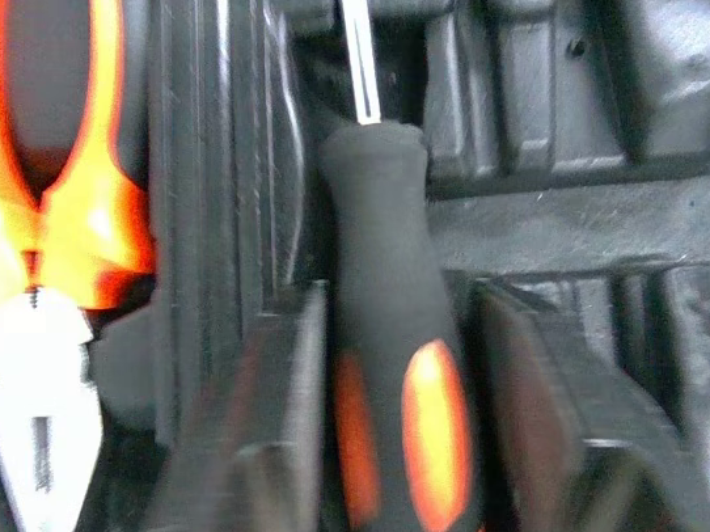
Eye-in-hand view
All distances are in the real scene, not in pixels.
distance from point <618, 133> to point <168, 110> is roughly 8.1 centimeters
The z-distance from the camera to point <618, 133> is 9.3 centimeters.
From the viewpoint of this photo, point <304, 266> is 9.0 centimeters away.
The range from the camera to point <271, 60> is 9.3 centimeters.
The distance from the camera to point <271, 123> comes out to 9.2 centimeters.
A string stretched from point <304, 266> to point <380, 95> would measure 3.6 centimeters.
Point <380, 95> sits 9.8 centimeters from the camera.
